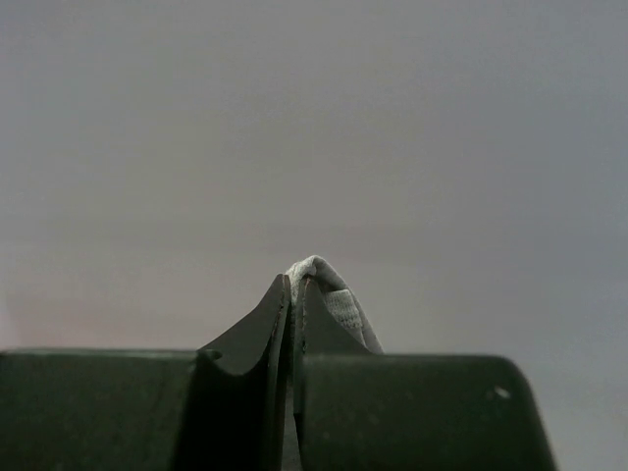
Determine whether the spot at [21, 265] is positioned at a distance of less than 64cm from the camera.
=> No.
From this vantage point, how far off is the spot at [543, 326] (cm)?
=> Roughly 46.6cm.
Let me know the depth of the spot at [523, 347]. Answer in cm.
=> Roughly 48.3cm.
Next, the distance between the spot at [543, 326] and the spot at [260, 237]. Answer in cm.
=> Roughly 39.0cm.
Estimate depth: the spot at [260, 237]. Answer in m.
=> Roughly 0.569m.
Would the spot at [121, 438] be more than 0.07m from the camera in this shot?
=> No.
